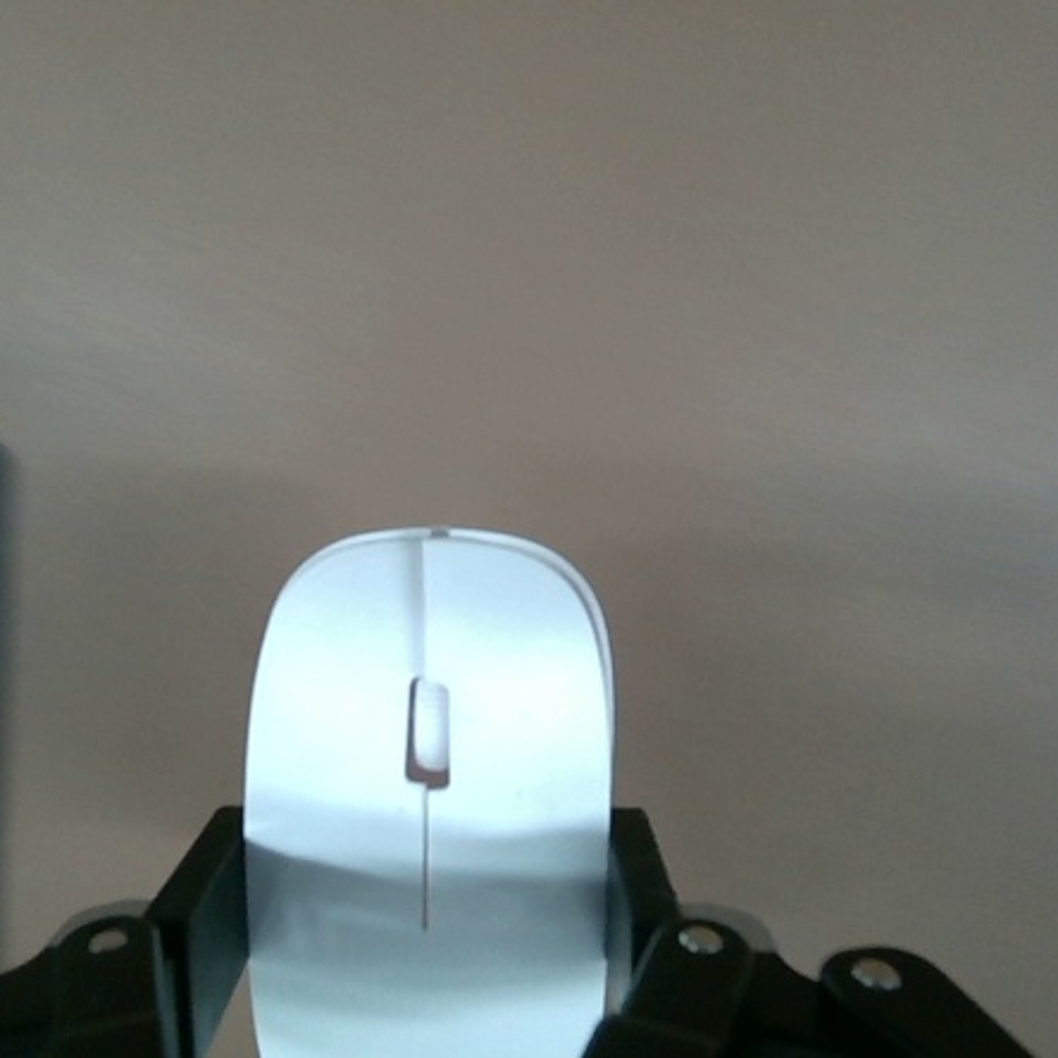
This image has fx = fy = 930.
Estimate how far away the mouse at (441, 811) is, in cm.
14.1
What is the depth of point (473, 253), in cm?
27.2
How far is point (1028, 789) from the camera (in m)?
0.290
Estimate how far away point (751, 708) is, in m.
0.287
